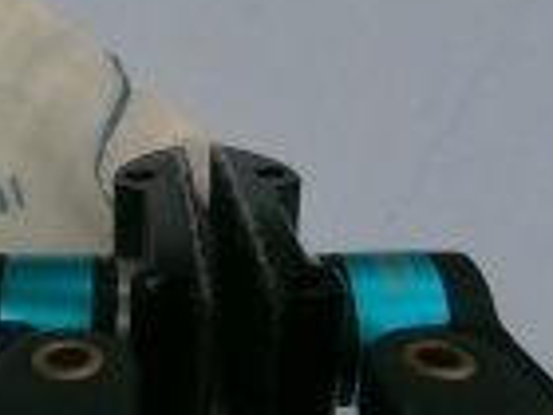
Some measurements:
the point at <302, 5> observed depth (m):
0.18
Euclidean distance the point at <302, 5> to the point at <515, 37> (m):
0.04
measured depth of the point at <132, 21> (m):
0.16
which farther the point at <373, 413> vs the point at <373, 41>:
point at <373, 41>
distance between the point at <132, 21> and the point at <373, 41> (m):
0.05
